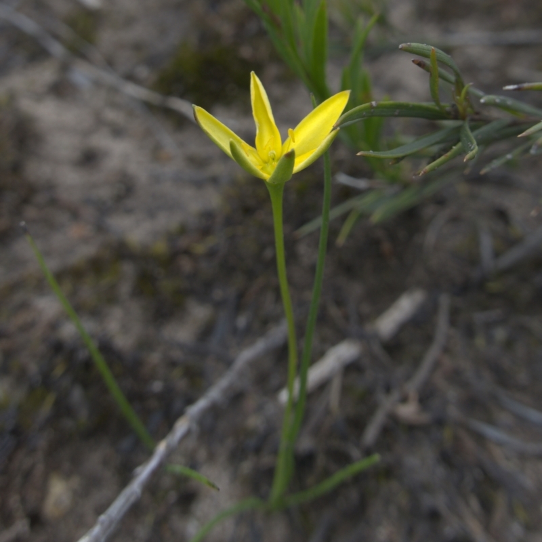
<question>How wide is the needle-like leaf at 392,111, for grasping purposes? Report lengths in millimetres.</question>
<answer>3 mm</answer>
<question>longest dimension the slender green stem at 314,306
1: 35 mm
2: 68 mm</question>
<answer>2: 68 mm</answer>
<question>need distance the grass blade at 92,349 to the flower stem at 293,348
1: 138 mm
2: 69 mm
3: 98 mm
4: 49 mm</question>
<answer>4: 49 mm</answer>
<question>How long is the needle-like leaf at 392,111 from one end to the other? Report lengths in millimetres.</question>
<answer>22 mm</answer>
<question>Give me a length estimate for the flower stem at 293,348.
1: 72 mm
2: 33 mm</question>
<answer>1: 72 mm</answer>
